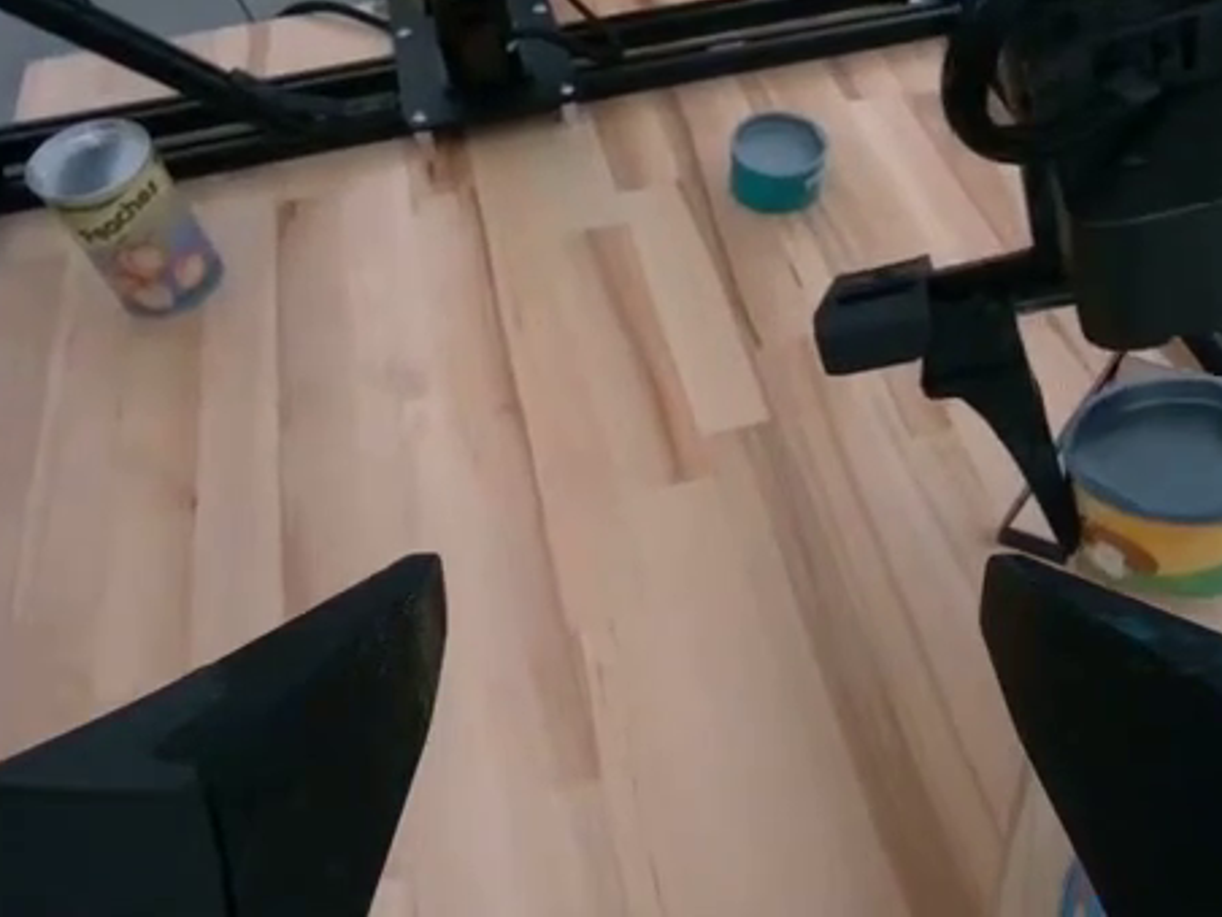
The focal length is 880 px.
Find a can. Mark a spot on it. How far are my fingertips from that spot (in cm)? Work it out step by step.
Where the fingertips would meet: pixel (734, 588), depth ≈ 10.9 cm
Can: pixel (95, 171), depth ≈ 49.3 cm
Ahead = object depth - fingertip depth = 49.3 - 10.9 = 38.4 cm
Right of the fingertips ≈ -32.2 cm
Down from the fingertips ≈ -16.9 cm
Total distance = √(ahead² + right² + down²) = √(38.4² + (-32.2)² + (-16.9)²) = 52.9 cm
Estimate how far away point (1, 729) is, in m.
0.418
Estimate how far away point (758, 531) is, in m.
0.461
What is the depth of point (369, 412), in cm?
51.2
